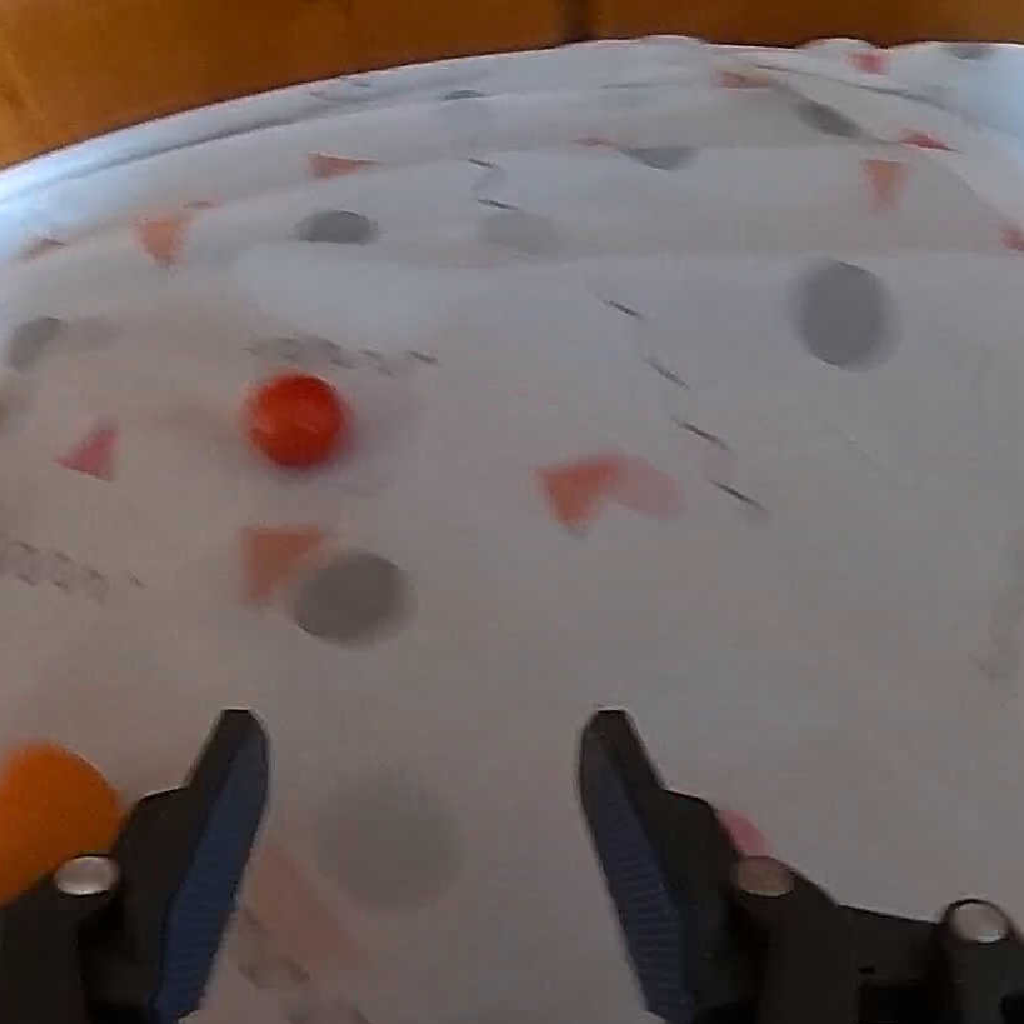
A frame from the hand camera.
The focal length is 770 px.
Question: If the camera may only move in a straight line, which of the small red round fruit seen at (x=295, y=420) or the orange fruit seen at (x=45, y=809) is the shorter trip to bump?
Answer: The orange fruit.

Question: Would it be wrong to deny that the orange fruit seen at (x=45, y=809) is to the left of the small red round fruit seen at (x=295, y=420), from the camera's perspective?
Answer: Yes.

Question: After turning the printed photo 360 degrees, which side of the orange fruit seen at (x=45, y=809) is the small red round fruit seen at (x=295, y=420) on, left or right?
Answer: Right.

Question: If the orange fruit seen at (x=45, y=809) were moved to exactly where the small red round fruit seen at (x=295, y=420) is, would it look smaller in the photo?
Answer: Yes.

